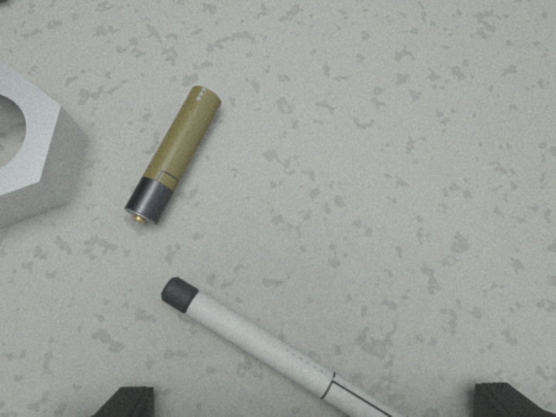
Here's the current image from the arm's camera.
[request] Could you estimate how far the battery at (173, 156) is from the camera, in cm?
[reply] 12.9 cm from the camera.
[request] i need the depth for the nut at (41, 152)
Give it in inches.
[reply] About 4.6 in from the camera.
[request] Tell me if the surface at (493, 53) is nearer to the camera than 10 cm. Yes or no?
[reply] no
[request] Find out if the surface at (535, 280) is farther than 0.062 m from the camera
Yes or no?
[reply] yes
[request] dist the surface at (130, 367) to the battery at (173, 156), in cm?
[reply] Close to 6.0 cm.
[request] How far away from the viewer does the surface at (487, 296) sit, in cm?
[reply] It's about 13.2 cm away.
